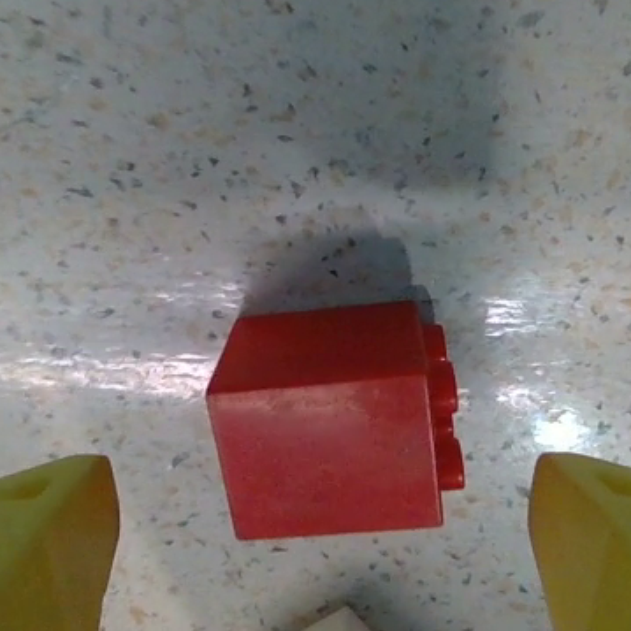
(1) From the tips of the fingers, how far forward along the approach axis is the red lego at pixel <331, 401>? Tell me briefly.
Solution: Approx. 0.024 metres.
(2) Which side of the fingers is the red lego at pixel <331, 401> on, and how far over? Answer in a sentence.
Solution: It's 0.002 metres right.
